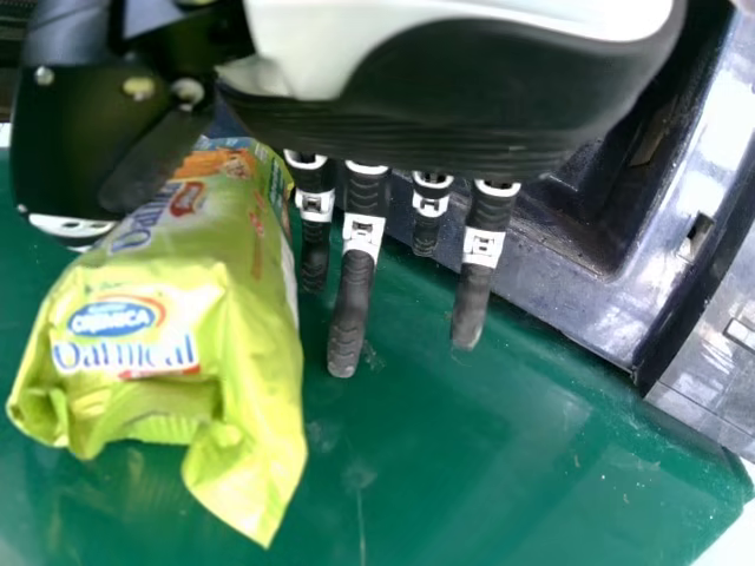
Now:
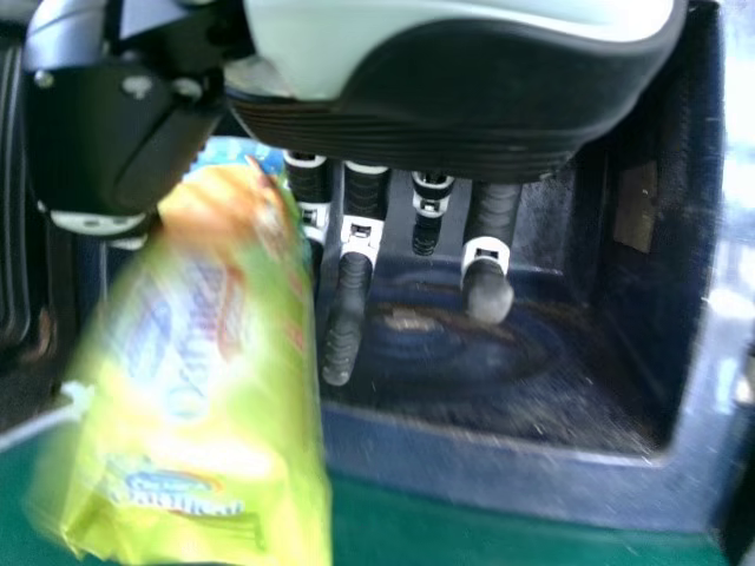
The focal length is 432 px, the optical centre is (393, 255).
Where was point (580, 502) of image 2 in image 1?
[537, 296]
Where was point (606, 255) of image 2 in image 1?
[620, 180]
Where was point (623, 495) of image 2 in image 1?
[571, 302]
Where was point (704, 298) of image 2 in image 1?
[671, 160]
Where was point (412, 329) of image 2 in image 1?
hidden
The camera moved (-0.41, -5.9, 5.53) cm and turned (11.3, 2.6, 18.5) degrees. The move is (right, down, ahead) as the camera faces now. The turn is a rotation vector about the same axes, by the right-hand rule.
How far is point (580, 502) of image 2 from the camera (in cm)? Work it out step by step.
Match in image 1: (537, 296)
Lens distortion: too large to triangulate
Depth ≈ 13.9 cm
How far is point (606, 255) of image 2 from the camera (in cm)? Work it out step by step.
Match in image 1: (620, 180)
Lens distortion: too large to triangulate
Depth ≈ 33.7 cm
